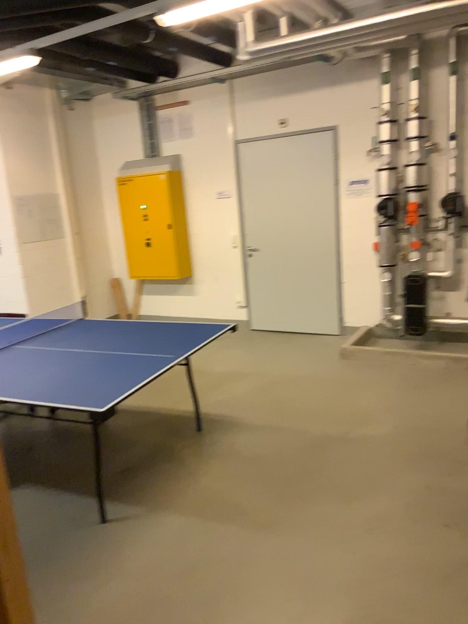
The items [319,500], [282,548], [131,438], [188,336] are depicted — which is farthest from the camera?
[131,438]

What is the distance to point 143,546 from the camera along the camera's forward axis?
99.1 inches

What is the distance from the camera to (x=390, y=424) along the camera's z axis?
356 cm

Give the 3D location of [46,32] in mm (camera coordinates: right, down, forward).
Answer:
(-1383, -2027, 3852)

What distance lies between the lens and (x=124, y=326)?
3.81m

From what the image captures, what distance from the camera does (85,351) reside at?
3.26m

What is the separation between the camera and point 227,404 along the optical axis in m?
4.14

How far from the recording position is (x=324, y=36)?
3846mm

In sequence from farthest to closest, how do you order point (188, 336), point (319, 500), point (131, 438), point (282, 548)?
1. point (131, 438)
2. point (188, 336)
3. point (319, 500)
4. point (282, 548)

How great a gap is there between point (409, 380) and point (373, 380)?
0.29 m

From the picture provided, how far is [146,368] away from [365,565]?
4.67 ft

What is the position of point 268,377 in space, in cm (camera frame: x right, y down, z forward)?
(32, 65, 466)

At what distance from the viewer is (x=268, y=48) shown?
4.11 metres

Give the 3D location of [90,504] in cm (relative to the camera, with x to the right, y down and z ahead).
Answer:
(-79, 111, 288)

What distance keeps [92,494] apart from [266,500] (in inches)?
38.9

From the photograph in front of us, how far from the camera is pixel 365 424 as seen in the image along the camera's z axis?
3.60 meters

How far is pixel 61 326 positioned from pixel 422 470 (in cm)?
268

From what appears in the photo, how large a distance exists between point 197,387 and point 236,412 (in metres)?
0.72

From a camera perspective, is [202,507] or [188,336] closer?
[202,507]

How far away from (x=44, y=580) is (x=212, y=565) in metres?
0.75

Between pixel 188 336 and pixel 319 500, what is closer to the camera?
pixel 319 500

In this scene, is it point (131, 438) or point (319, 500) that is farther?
point (131, 438)

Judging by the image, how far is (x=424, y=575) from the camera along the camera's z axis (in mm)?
2197
